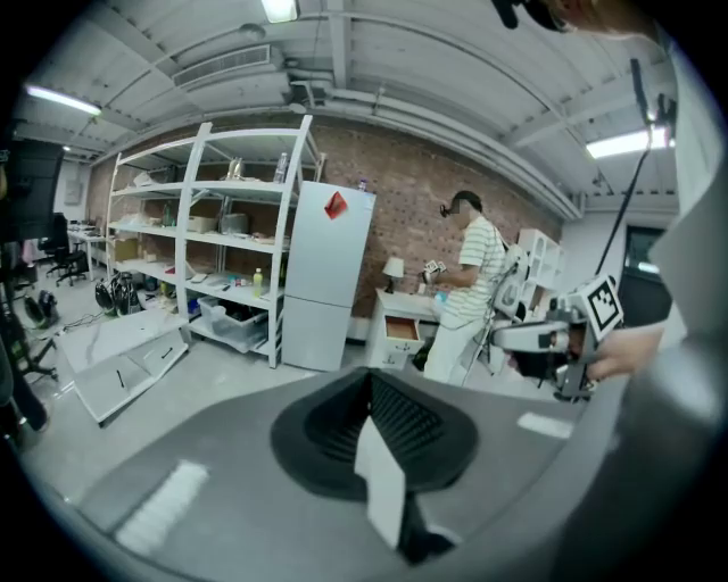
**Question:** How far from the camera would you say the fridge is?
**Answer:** 123 cm

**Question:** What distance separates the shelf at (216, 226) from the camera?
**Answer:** 152 cm

